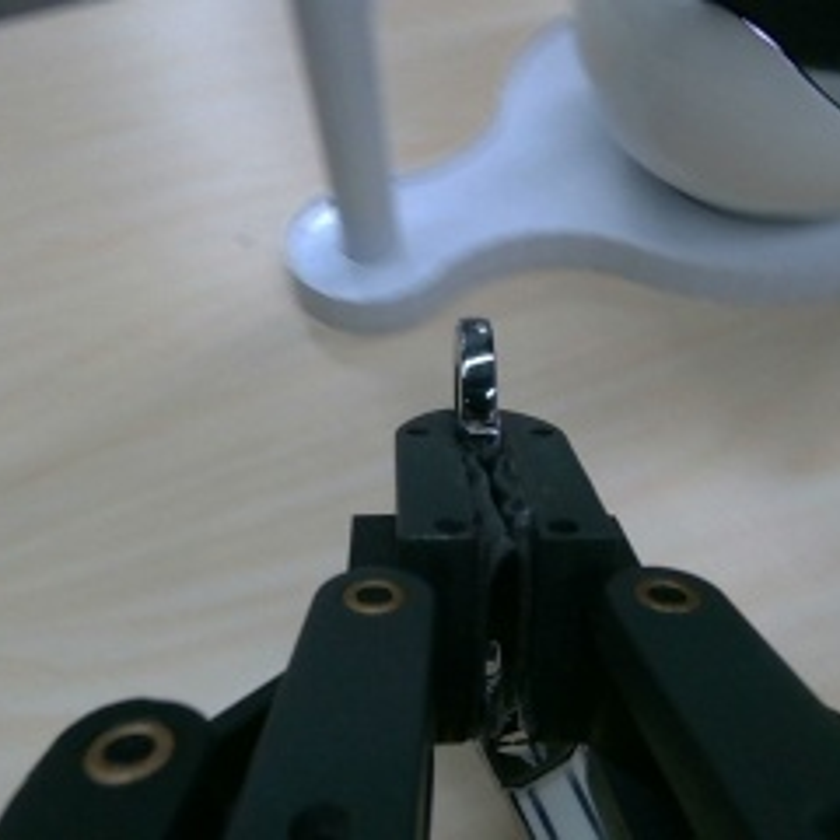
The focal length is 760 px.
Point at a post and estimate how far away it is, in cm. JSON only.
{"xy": [348, 120], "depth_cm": 21.6}
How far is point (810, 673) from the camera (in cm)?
18.7
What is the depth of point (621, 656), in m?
0.07
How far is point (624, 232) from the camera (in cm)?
25.0
